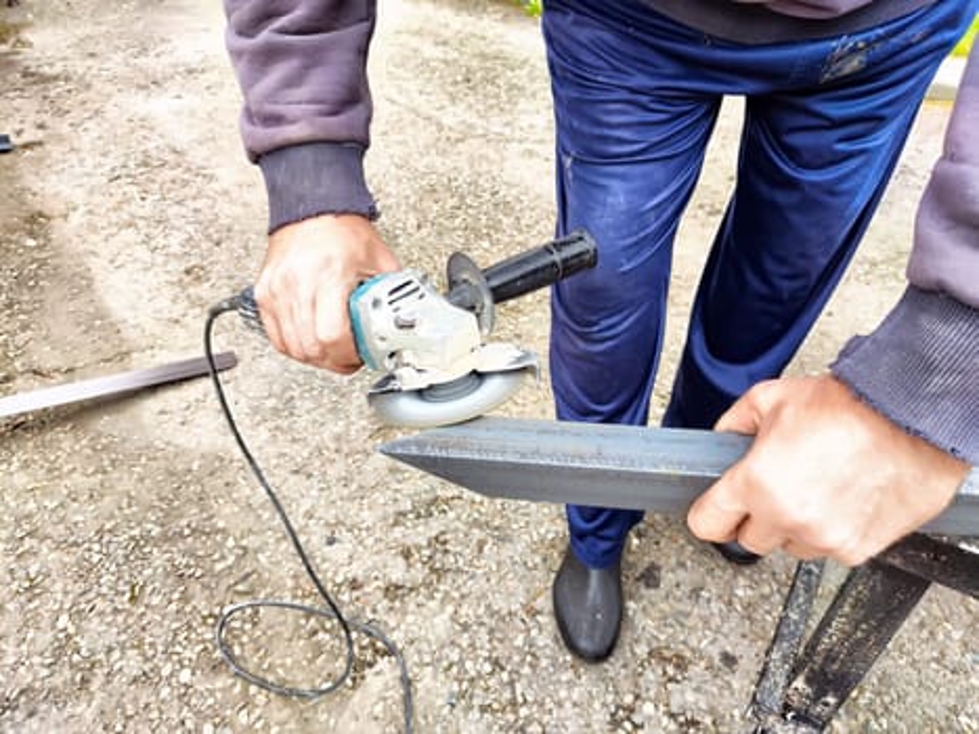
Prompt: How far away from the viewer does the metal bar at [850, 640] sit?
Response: Roughly 0.992 metres.

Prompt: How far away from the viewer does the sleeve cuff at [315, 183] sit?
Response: Roughly 0.913 metres.

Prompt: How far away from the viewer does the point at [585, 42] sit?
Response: Roughly 0.971 metres.

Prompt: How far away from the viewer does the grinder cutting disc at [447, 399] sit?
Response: Roughly 0.853 metres.

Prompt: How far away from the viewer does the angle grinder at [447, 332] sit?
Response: Roughly 0.820 metres.

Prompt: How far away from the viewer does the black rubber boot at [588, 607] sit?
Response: Roughly 1.293 metres.

